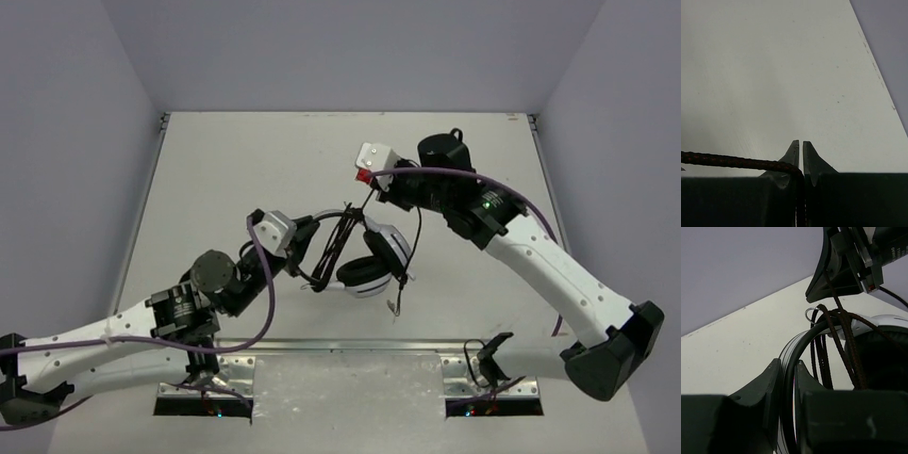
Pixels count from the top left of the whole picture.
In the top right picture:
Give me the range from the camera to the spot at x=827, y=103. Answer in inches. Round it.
20 in

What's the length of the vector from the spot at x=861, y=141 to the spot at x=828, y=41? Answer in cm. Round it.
31 cm

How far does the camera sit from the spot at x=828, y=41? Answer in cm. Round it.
55 cm

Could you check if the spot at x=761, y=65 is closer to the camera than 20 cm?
No

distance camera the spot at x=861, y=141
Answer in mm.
525 mm

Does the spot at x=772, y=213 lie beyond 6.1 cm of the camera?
No

